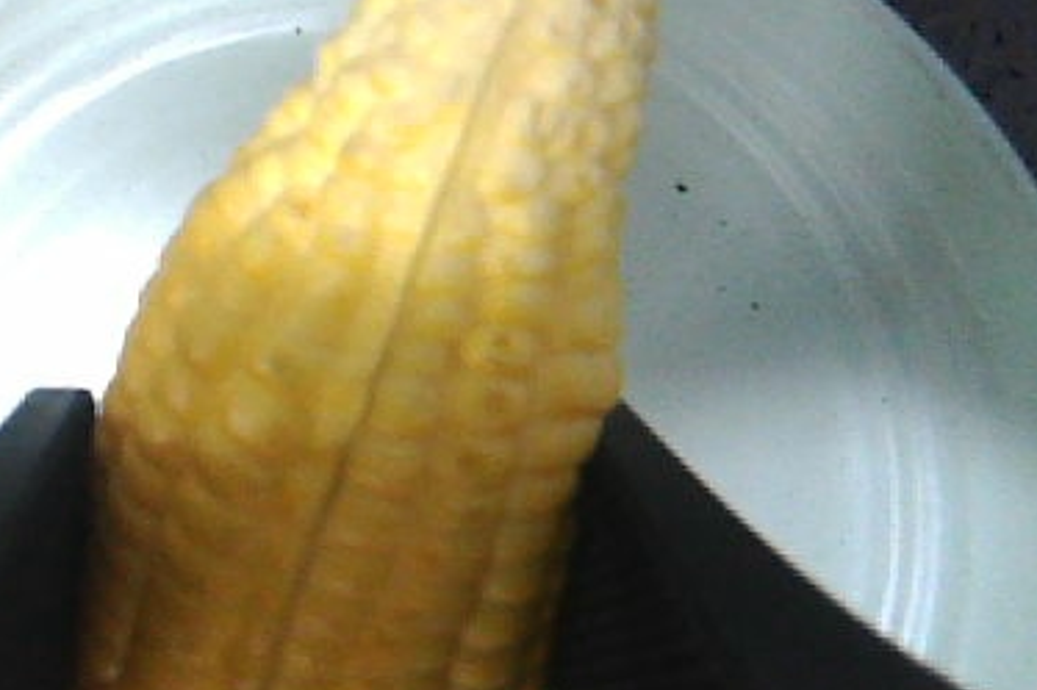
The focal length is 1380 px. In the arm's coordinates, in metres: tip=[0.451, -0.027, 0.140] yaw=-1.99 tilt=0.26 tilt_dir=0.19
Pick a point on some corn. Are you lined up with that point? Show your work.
Corn: pixel (367, 383)
Spot straight below the gripper: (327, 491)
Gap right in the image ≈ 0.005 m
Gap up in the image ≈ 0.018 m
Image right, in the arm's axes = (cos(yaw), sin(yaw)) = (cos(-1.99), sin(-1.99)) = (-0.407, -0.913)
Image up, in the arm's axes = (-sin(yaw), cos(yaw)) = (0.913, -0.407)
Move = gap right × image right + gap up × image up = 0.005 × (-0.407, -0.913) + 0.018 × (0.913, -0.407) = (0.014, -0.012) m
Goal = tip + move = (0.451, -0.027) + (0.014, -0.012) = (0.465, -0.039) m
Distance to move = √(0.014² + (-0.012)²) = 0.018 m
Lined up (within 0.02 m)? 0.018 < 0.02, so yes
